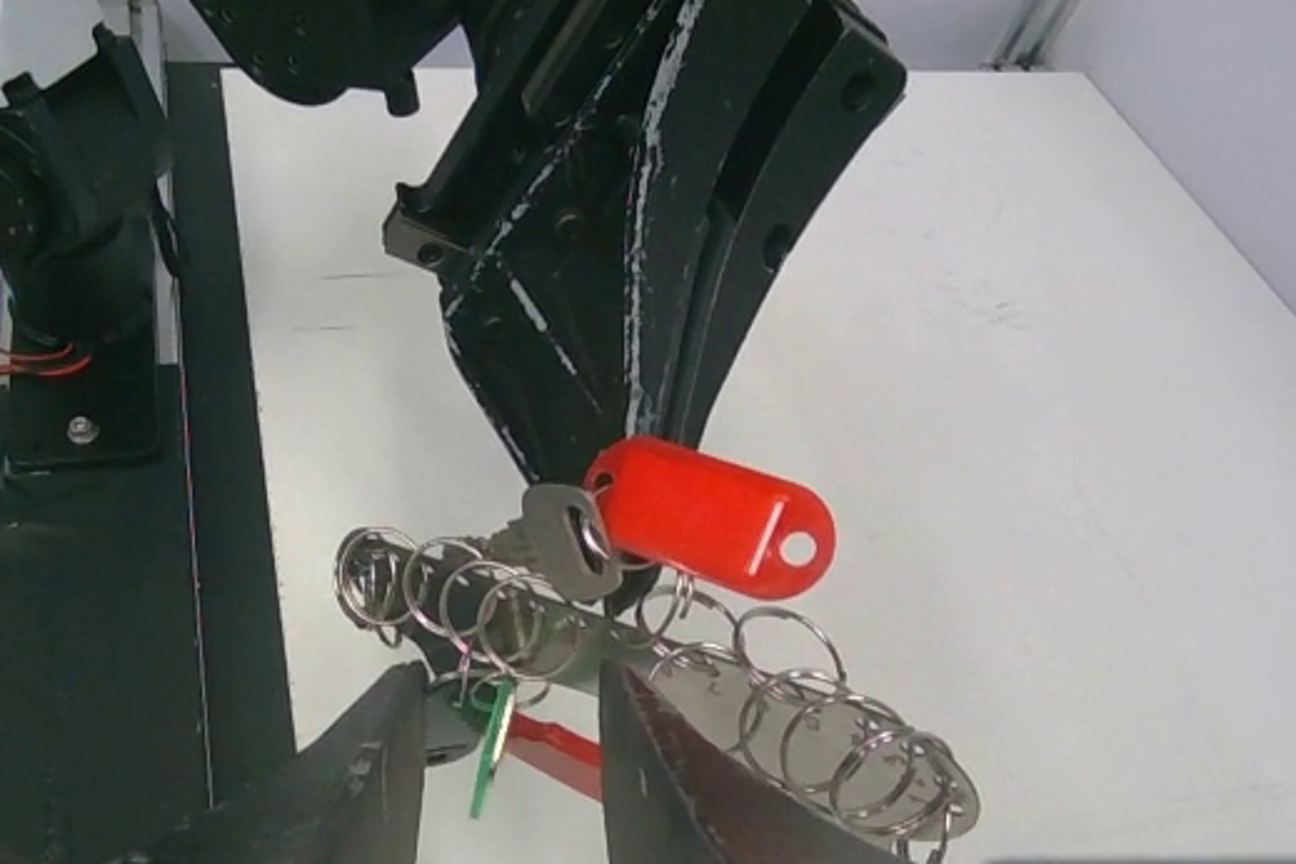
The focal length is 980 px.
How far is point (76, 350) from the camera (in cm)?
48.9
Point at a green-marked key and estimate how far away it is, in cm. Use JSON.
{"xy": [498, 725], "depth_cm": 21.4}
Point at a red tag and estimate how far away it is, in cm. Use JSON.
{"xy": [710, 513], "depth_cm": 17.4}
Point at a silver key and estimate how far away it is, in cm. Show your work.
Position in the image: (563, 543)
Opposite edges: (523, 517), (619, 569)
Apparent size = sqrt((619 - 523)^2 + (569 - 517)^2) = 109 px
Physical size ≈ 2.3 cm
Depth = focal length * physical size / apparent size = 980 * 2.3 / 109 = 20.7 cm
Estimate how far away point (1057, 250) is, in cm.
68.1
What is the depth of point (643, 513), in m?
0.181
